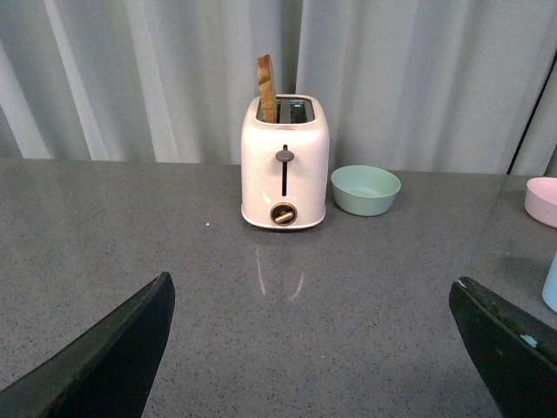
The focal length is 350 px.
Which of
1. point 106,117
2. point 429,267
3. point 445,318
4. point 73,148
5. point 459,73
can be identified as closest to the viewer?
point 445,318

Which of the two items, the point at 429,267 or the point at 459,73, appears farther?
the point at 459,73

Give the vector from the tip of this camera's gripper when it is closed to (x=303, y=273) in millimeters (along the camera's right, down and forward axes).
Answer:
(25, 58, 368)

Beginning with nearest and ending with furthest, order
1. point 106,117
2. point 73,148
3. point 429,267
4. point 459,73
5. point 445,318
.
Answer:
point 445,318 → point 429,267 → point 459,73 → point 106,117 → point 73,148

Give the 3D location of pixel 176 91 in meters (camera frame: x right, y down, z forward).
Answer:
(-0.200, -0.240, 0.677)

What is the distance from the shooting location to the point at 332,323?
1.296 feet

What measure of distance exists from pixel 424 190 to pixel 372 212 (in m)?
0.173

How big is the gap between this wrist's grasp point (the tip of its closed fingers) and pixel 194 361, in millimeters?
296

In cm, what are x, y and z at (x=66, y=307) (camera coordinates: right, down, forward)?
(-25.2, 11.2, 41.0)

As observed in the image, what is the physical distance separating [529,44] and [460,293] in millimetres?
722

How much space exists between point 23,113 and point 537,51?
99.9 centimetres

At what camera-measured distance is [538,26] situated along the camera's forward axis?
59.2cm

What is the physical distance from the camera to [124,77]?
0.690m

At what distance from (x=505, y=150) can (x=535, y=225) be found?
0.214 m

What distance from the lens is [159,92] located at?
67.1 centimetres

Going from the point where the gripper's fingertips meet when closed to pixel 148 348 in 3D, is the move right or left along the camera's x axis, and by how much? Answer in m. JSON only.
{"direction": "left", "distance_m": 0.041}

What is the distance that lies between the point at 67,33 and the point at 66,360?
0.734m

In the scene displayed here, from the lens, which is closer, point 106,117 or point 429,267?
point 429,267

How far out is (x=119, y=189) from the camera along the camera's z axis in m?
0.671

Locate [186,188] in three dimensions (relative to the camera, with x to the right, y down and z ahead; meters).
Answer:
(-0.178, -0.050, 0.677)

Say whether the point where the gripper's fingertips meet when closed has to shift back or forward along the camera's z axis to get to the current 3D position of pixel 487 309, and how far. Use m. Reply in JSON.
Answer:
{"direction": "back", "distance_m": 0.018}

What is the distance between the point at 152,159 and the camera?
2.609ft

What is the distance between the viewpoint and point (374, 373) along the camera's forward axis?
0.343 meters

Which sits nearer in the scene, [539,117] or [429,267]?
[429,267]

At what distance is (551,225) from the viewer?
1.902 ft

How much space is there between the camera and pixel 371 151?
28.71 inches

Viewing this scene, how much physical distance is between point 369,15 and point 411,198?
33.2cm
